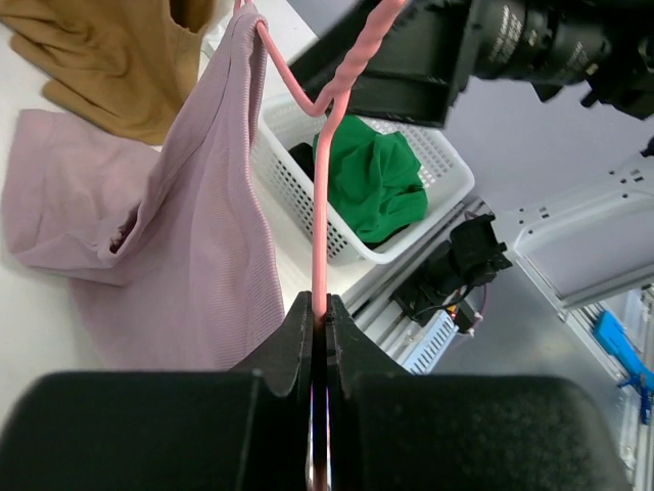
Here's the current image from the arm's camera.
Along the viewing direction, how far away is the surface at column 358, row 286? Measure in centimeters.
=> ~58.8 centimeters
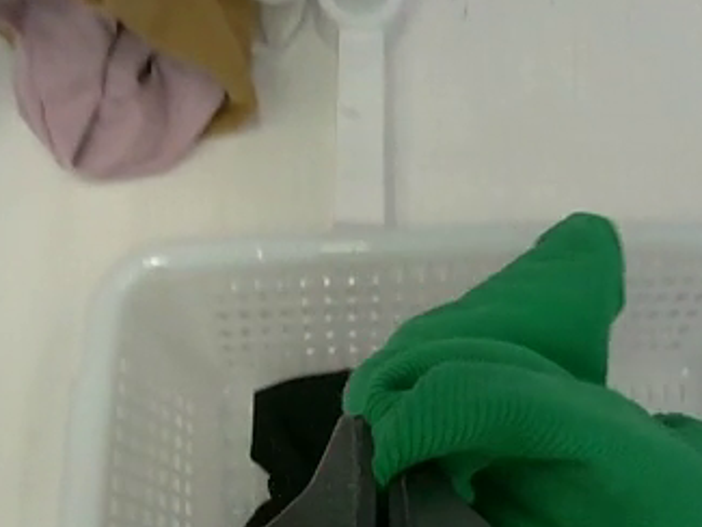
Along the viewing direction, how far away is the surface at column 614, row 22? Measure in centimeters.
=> ~58.0 centimeters
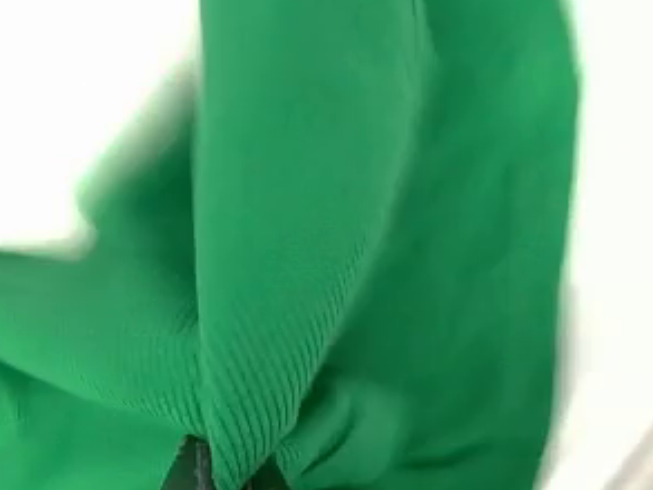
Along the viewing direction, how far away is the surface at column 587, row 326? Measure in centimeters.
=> ~30.0 centimeters
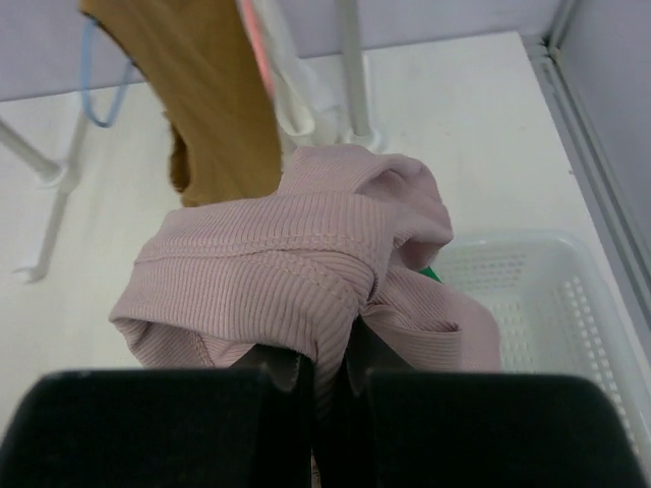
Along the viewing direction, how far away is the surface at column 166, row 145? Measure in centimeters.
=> ~66.8 centimeters
